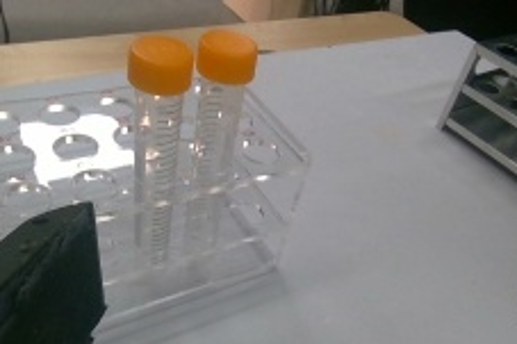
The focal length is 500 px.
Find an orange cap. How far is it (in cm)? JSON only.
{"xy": [160, 55], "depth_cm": 15.5}
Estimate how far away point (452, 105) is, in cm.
38.3
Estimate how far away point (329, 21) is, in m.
0.575
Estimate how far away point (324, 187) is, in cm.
31.8
